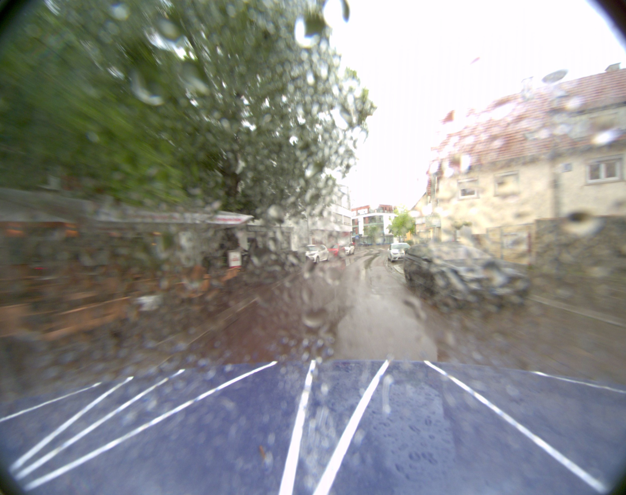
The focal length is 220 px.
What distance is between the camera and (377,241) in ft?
213

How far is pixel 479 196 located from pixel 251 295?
582 inches

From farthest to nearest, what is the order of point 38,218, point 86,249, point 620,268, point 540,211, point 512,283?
point 540,211 → point 86,249 → point 620,268 → point 38,218 → point 512,283

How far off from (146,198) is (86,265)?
31.4 ft

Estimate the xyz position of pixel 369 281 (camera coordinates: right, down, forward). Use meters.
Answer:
(2.22, 1.28, 8.82)

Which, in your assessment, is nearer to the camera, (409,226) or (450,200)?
(450,200)

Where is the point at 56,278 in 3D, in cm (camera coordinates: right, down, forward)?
(-1016, 111, 865)

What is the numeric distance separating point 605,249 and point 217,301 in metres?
13.4

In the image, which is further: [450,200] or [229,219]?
[450,200]

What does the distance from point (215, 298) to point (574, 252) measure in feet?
42.3

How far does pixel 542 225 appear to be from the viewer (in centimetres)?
858

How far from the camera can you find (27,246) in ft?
26.5

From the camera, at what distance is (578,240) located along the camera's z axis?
802 centimetres

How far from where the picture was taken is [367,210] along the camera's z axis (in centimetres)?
6957

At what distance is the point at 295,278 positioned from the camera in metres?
10.7

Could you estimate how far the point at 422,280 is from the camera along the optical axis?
6.82 meters

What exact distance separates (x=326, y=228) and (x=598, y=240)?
21478mm

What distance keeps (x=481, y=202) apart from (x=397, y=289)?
1076cm

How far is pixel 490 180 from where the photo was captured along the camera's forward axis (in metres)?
13.3

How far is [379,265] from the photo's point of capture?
14.6m

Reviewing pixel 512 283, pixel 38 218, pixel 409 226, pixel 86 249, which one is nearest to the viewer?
pixel 512 283

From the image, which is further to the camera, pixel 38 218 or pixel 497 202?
pixel 497 202

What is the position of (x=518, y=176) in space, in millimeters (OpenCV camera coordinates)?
(11833, -4245, 12717)
